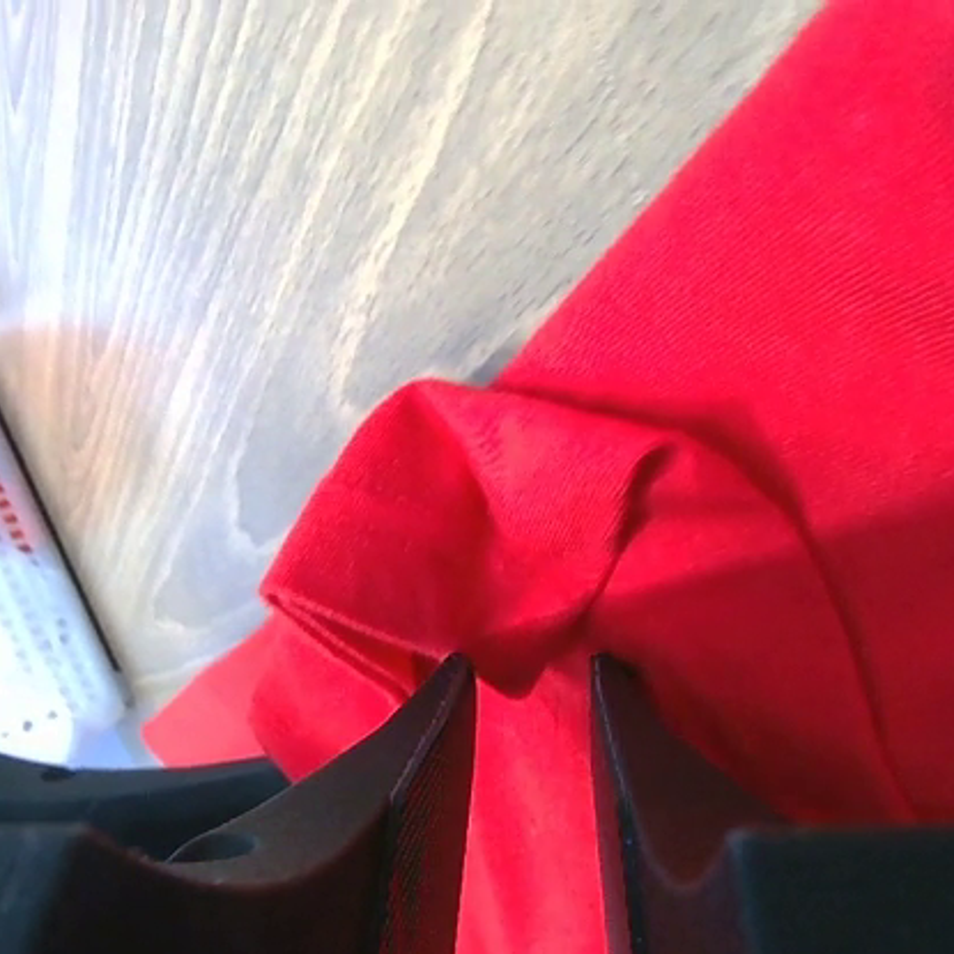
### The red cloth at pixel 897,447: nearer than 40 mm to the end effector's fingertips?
no

